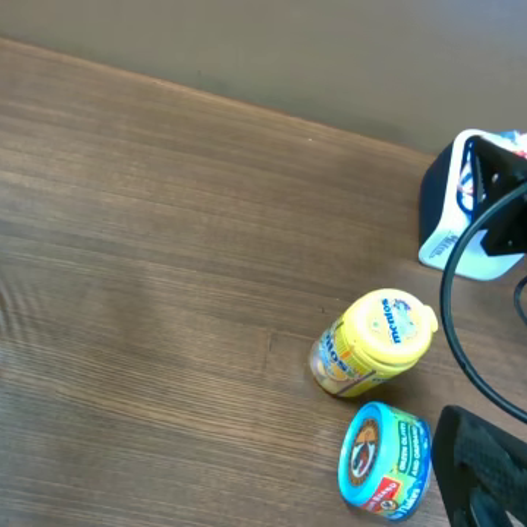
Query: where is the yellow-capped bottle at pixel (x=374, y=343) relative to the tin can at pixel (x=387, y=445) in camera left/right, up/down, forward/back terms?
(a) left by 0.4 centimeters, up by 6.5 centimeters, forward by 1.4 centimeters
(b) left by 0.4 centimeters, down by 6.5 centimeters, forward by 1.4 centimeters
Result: a
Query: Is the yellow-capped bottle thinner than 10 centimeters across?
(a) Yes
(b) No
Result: a
